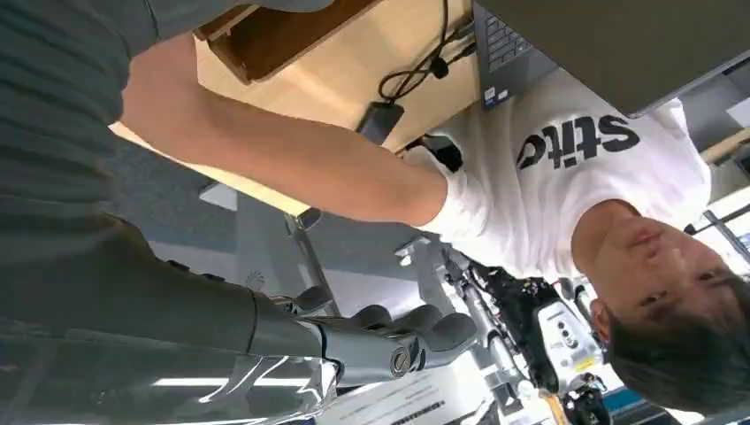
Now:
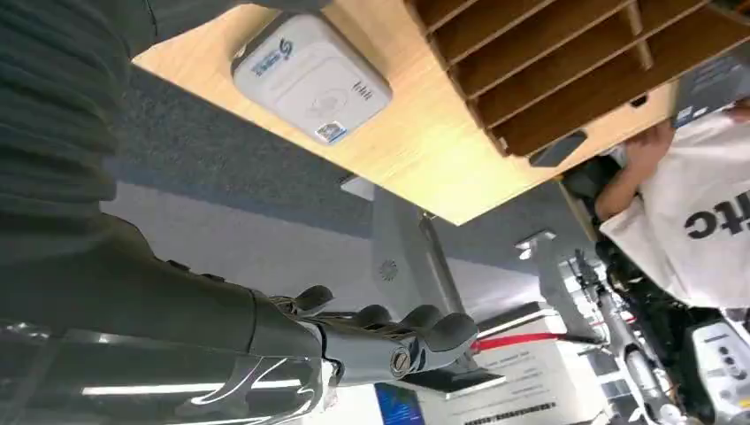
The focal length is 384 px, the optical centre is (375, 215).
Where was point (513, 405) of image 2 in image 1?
[407, 410]
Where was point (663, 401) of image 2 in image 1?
[520, 378]
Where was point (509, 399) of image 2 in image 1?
[403, 405]
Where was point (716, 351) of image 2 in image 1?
[556, 327]
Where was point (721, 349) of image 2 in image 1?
[559, 324]
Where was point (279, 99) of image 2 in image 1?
out of view
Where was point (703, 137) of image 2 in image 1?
hidden
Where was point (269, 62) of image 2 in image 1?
out of view
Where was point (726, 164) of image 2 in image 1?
hidden
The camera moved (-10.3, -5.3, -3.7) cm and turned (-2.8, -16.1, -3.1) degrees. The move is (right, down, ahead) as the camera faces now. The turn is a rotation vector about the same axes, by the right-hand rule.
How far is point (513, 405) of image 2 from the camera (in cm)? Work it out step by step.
Same point in image 1: (407, 410)
Lens distortion: small
Without the rotation = (407, 410) rotated by (2.8, 16.1, 3.1) degrees = (508, 402)
Parallax in x = 508 - 513 = -5 px, too small to triangulate
Estimated depth ≈ 550.6 cm
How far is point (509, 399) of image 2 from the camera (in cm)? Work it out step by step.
Same point in image 1: (403, 405)
Lens distortion: small
Without the rotation = (403, 405) rotated by (2.8, 16.1, 3.1) degrees = (504, 397)
Parallax in x = 504 - 509 = -5 px, too small to triangulate
Estimated depth ≈ 554.6 cm
